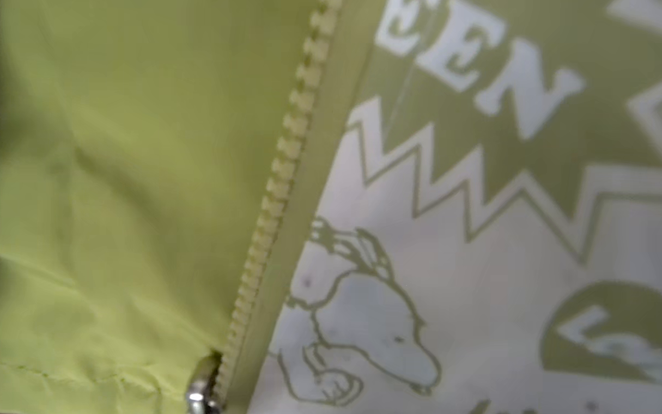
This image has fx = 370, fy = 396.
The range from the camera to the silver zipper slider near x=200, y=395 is 9.2 cm.
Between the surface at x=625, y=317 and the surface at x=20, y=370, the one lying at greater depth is the surface at x=20, y=370.
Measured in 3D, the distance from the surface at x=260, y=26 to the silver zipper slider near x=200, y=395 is 8.4 cm.
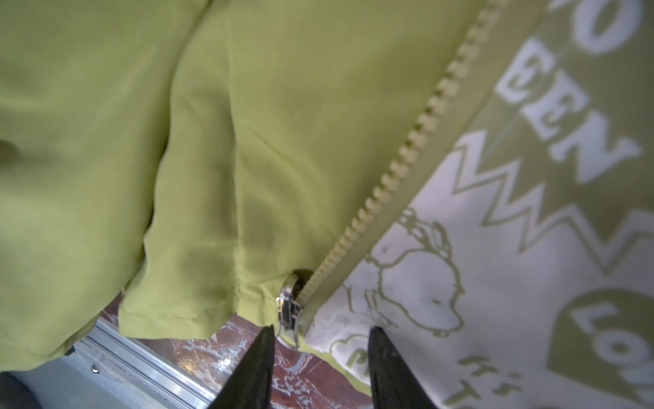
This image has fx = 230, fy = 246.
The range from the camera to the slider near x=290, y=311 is 9.2 cm.
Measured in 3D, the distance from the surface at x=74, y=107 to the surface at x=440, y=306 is 13.2 cm.
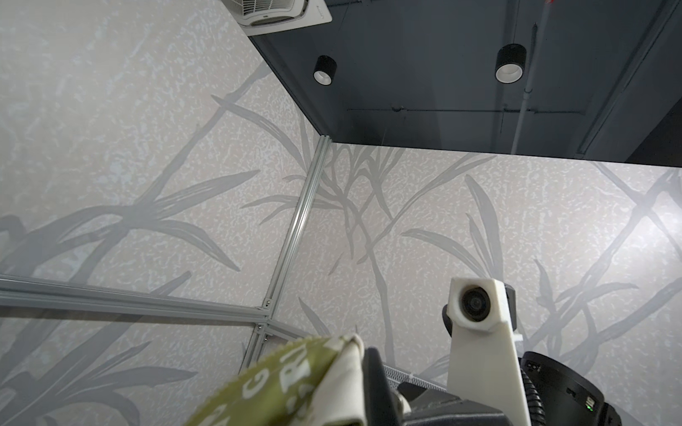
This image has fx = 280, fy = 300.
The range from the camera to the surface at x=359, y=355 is 8.5 cm.
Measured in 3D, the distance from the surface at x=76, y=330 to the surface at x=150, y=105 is 35.5 cm.
